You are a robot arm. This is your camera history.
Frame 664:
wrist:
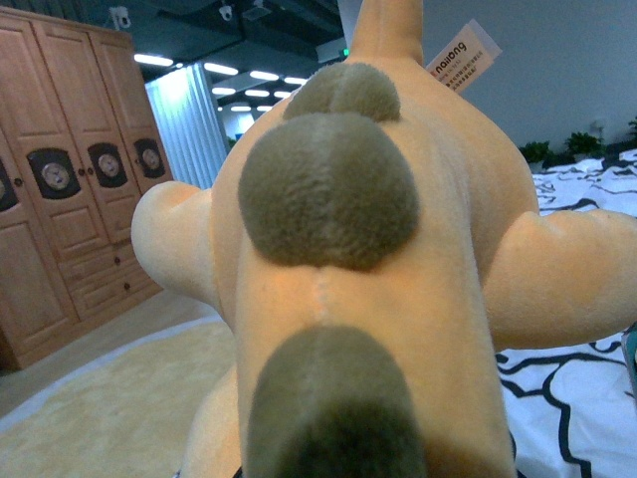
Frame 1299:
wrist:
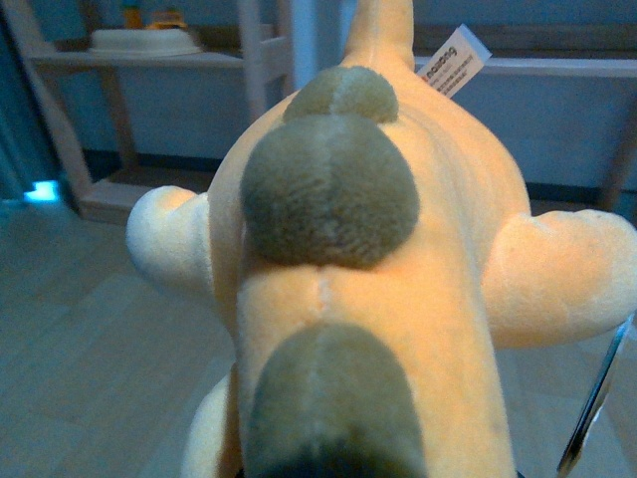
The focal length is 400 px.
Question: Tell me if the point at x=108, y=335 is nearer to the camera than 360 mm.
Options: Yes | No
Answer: No

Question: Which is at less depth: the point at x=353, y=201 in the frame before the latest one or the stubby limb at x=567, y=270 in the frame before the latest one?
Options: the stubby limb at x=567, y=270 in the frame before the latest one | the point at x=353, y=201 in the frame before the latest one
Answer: the point at x=353, y=201 in the frame before the latest one

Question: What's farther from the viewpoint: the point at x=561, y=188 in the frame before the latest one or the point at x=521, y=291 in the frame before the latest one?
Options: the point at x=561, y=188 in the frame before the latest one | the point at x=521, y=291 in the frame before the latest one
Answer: the point at x=561, y=188 in the frame before the latest one

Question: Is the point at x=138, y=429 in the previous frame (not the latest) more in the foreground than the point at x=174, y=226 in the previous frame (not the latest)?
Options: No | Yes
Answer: No

